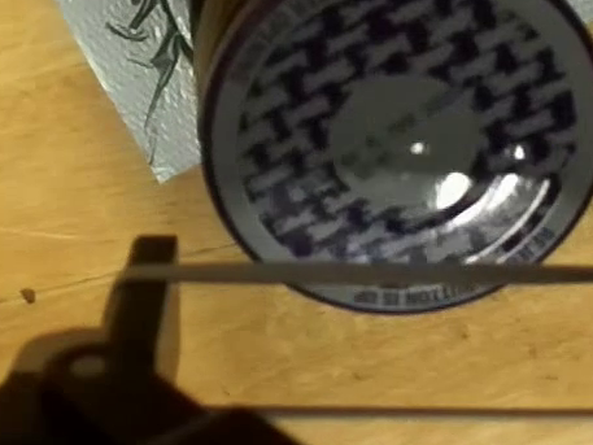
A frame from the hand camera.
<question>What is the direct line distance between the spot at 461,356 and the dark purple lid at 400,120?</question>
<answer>0.20 m</answer>
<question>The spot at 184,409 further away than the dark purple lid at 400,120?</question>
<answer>nope</answer>
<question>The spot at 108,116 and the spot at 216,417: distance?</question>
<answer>0.20 m</answer>
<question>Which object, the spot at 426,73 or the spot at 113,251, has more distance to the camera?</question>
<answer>the spot at 113,251</answer>
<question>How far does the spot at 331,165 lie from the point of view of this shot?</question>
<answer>0.16 m</answer>
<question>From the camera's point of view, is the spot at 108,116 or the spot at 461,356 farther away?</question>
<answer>the spot at 461,356</answer>
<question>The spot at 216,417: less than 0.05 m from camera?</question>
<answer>nope</answer>
